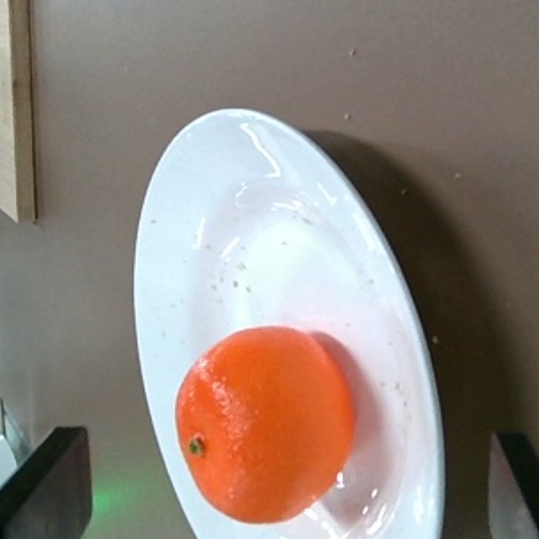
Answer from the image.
object width the orange at (263, 407) ... 6.7 cm
